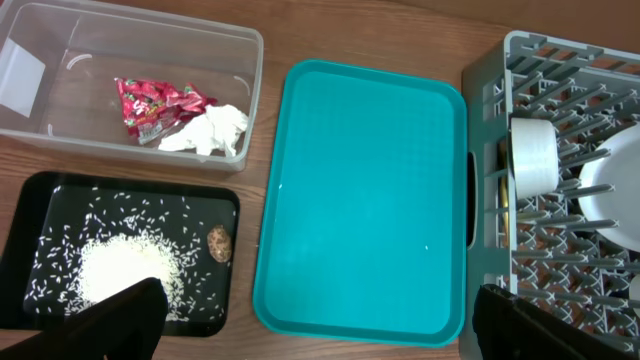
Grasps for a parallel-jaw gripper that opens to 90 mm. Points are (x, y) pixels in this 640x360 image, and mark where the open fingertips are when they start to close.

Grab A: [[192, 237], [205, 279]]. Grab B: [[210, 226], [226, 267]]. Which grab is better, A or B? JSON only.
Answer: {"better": "B", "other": "misses"}

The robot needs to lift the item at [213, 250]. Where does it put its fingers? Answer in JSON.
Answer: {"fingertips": [[204, 253], [238, 235]]}

